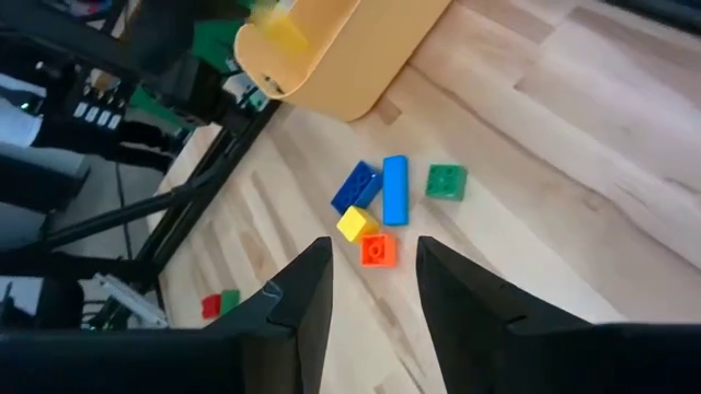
Prompt: What is the projected distance from the fingertips to the yellow block at (356, 224) along the approach direction (millimetres)?
Response: Approx. 253 millimeters

Prompt: The small green block at (446, 182), left or right of the fingertips, and how much (millimetres)?
Response: Right: 82 millimeters

Prompt: What distance separates the orange block at (378, 246) from the camera (millimetres)?
Response: Approx. 371 millimeters

Prompt: Compute the depth of the small green block at (446, 182) in camera coordinates. Use millimetres.
Response: Approx. 343 millimeters

Prompt: Sideways, where's the yellow block at (356, 224) compared to the fingertips (millimetres)?
Response: Left: 3 millimeters

